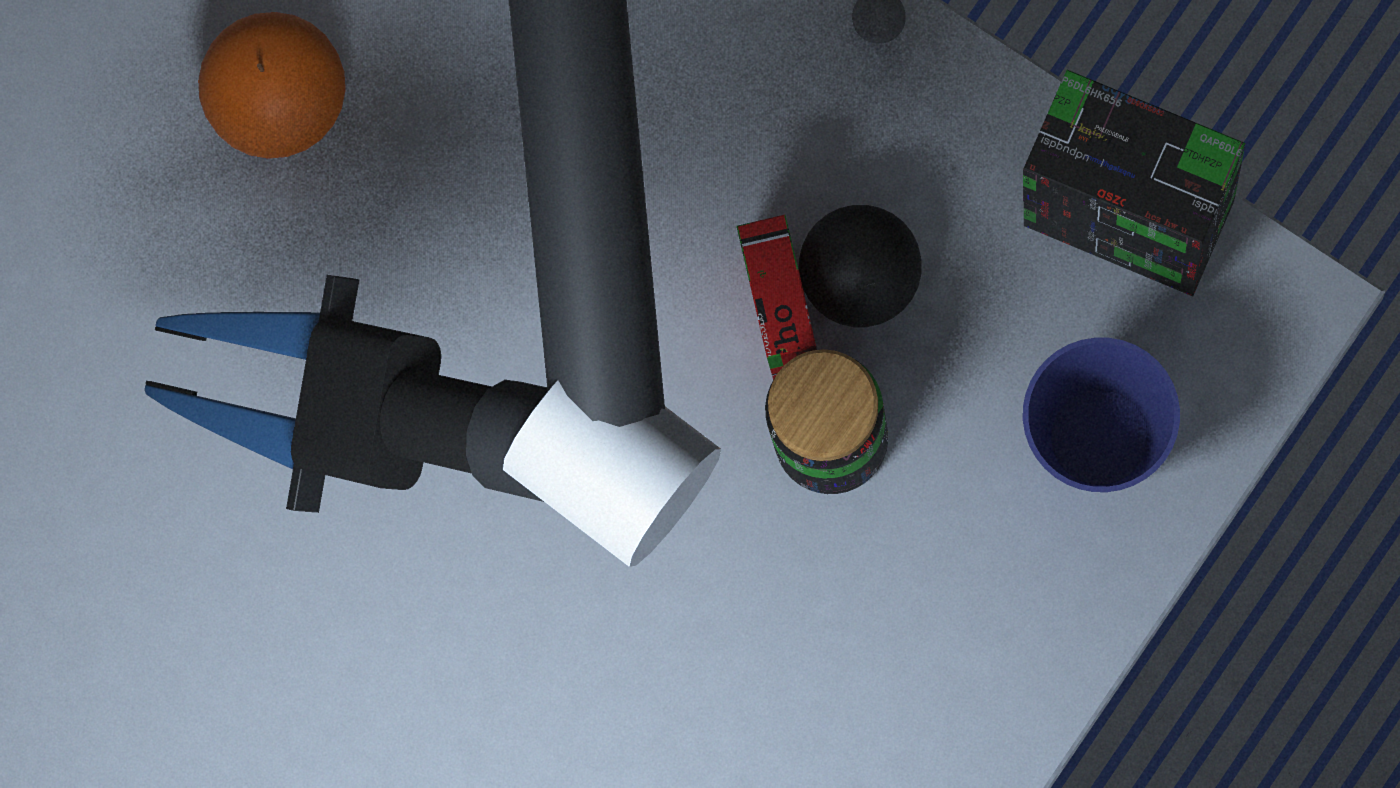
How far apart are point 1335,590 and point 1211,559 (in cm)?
9.0

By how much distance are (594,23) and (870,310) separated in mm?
398

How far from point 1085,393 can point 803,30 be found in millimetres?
257

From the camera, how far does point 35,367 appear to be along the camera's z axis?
2.842m

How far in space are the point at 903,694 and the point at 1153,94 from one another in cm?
101.3

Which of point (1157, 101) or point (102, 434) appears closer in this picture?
point (102, 434)

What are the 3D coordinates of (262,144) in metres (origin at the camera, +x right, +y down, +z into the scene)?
(-0.238, -0.136, 2.800)

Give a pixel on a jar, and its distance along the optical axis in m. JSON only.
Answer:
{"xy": [827, 421], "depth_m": 2.686}

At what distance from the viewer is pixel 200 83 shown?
110.61 inches

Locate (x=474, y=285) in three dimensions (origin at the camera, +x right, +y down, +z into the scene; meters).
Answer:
(-0.124, -0.060, 2.834)

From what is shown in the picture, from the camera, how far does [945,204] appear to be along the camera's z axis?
111.23 inches

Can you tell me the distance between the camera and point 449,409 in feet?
8.292

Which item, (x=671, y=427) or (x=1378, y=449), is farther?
(x=1378, y=449)

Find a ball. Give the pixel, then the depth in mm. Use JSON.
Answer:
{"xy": [878, 20], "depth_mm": 2815}

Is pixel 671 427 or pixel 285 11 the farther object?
pixel 285 11

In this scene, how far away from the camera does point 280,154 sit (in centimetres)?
281.3

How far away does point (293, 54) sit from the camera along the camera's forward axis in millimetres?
2790

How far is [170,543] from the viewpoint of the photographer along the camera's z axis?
9.256 ft

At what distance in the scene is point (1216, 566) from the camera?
3637mm
